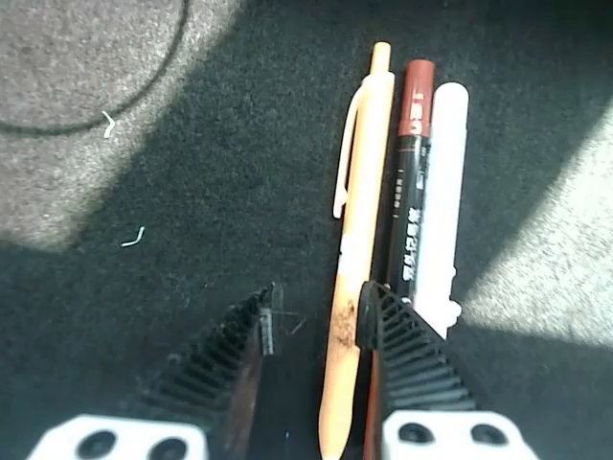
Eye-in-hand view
<question>Less than 35 cm from the camera: is that where the point at (385, 266) is? Format: JSON</question>
<answer>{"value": true}</answer>
<question>In this picture, how far from the camera is the point at (309, 362) in cm? Format: JSON</question>
<answer>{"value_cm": 16.6}</answer>
<question>Tell me the distance between the point at (94, 182) and the point at (98, 134). In cm, please. Format: JSON</question>
<answer>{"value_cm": 1.7}</answer>
<question>Depth reading at the point at (144, 269) in cm? Format: JSON</question>
<answer>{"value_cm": 16.0}</answer>
<question>Find the depth of the point at (98, 134). In cm, please. Format: JSON</question>
<answer>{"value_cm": 15.8}</answer>
